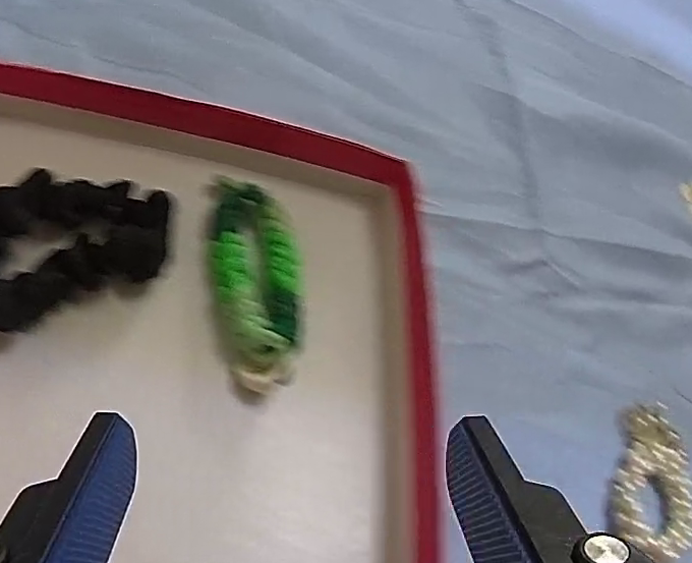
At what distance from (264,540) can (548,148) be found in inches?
11.11

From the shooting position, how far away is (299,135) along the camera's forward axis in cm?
26.7

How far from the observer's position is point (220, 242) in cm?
24.3

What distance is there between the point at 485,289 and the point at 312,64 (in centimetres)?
14.9

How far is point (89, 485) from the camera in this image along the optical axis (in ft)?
0.297

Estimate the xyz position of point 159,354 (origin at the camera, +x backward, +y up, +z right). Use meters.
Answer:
(-0.218, -0.027, -0.067)

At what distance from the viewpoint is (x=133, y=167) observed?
0.250 m

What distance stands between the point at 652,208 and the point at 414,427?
10.54 inches

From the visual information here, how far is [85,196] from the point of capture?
8.48 inches

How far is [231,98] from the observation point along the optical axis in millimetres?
292

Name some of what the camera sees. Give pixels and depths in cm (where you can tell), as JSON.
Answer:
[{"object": "green braided bracelet", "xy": [254, 275]}, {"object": "pearl necklace", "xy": [656, 484]}, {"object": "red-rimmed tray", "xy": [422, 311], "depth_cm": 24.2}, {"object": "black scrunchie", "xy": [56, 260], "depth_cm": 20.4}]

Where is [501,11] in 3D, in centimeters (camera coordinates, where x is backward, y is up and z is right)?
(-42.7, 19.8, 11.8)

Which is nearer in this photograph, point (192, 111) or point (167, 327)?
point (167, 327)

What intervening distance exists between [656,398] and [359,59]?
24.9cm

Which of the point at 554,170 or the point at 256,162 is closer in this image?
the point at 256,162

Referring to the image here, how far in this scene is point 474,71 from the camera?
37.5 centimetres

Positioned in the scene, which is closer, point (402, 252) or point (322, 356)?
point (322, 356)

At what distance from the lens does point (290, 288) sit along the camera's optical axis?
0.239 metres
